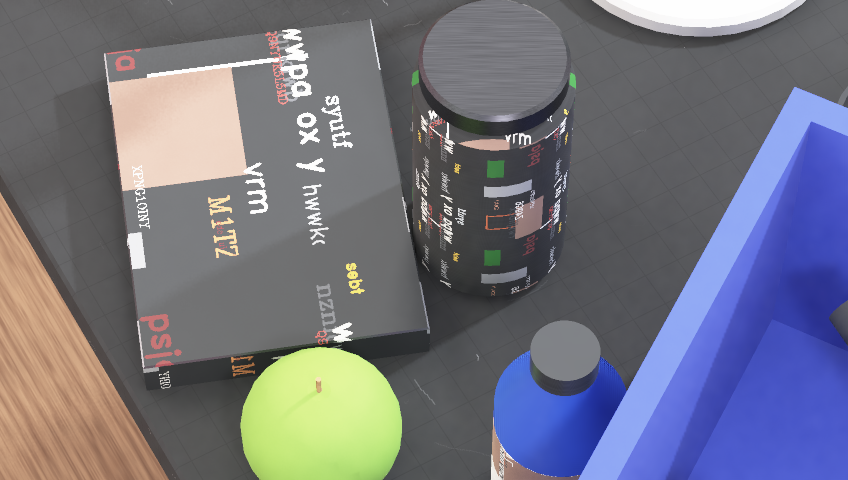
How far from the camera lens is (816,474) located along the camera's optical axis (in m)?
1.337

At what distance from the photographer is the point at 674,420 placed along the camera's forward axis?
1.225m

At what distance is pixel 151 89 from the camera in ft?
4.710

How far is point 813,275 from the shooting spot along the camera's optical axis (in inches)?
52.63

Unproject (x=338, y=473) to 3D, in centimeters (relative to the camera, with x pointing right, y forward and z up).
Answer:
(-3.9, 128.4, -10.6)

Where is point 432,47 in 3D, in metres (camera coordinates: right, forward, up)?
(0.004, 1.289, 0.088)

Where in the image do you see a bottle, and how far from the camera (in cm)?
(553, 406), 121.8 cm

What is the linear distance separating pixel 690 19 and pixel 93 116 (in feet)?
1.025

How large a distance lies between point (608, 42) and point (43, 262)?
314mm

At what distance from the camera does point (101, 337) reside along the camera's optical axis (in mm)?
1382

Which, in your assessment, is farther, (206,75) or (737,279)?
(206,75)

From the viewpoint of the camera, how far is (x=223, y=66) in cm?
144.3

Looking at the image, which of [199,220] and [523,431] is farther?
[199,220]

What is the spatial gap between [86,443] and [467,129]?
3.784 feet

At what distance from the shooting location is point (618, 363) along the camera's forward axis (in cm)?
137.4

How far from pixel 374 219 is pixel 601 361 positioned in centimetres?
19.4

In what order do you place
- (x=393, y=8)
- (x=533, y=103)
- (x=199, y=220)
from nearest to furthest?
(x=533, y=103) → (x=199, y=220) → (x=393, y=8)

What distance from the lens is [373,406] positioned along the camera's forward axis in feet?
4.232
